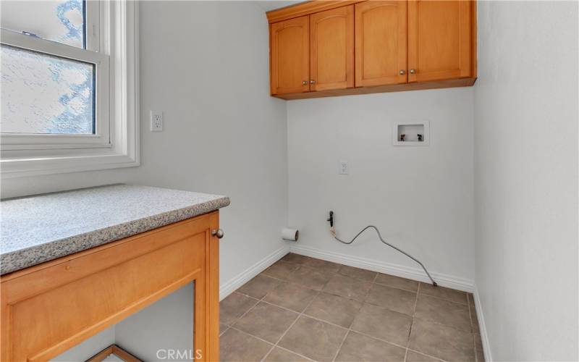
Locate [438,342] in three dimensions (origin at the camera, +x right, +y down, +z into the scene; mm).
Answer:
(824, 888, 1607)

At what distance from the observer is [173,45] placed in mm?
1659

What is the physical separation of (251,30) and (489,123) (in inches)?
70.9

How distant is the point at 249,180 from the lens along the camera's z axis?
7.65 ft

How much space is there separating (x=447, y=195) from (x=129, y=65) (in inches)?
88.0

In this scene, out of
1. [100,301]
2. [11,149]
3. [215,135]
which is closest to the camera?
[100,301]

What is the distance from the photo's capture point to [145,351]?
120cm

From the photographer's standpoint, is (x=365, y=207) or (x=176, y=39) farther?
(x=365, y=207)

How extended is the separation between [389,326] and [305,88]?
182 cm

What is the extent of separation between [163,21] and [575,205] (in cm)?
186

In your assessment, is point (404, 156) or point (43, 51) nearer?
point (43, 51)

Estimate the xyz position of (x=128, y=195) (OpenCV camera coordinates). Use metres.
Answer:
(-0.63, 0.06, 1.14)

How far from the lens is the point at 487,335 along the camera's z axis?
4.81 feet

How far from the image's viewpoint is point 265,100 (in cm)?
250

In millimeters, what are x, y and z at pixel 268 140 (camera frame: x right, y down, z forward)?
(-186, -357, 2547)

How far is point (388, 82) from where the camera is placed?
6.84 feet

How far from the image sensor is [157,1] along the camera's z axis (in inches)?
61.5

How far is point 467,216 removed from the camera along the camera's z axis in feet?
7.08

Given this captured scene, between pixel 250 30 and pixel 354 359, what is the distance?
2337 millimetres

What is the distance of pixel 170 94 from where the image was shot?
1.65 meters

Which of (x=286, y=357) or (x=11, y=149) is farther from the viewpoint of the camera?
(x=286, y=357)

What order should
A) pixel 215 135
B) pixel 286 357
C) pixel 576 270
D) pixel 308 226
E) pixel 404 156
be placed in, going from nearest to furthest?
pixel 576 270 < pixel 286 357 < pixel 215 135 < pixel 404 156 < pixel 308 226

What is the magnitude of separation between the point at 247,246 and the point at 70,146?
1.39m
